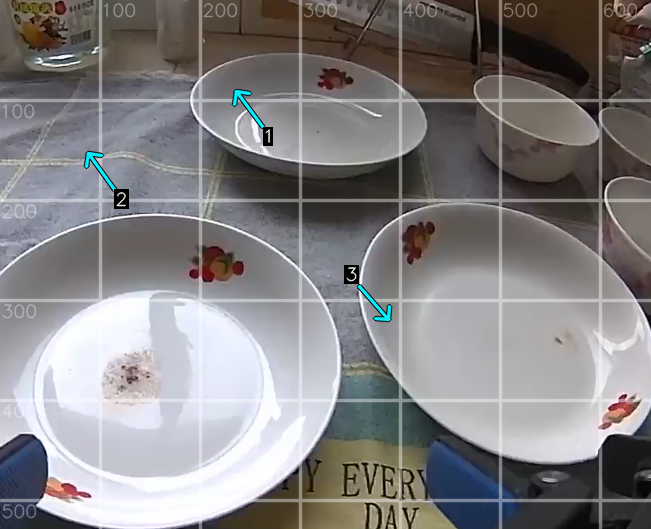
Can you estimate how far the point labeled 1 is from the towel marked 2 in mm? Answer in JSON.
{"result_mm": 137}
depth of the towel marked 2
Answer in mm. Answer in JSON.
{"result_mm": 404}
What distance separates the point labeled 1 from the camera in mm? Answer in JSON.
{"result_mm": 471}
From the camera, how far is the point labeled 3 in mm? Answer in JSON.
{"result_mm": 313}
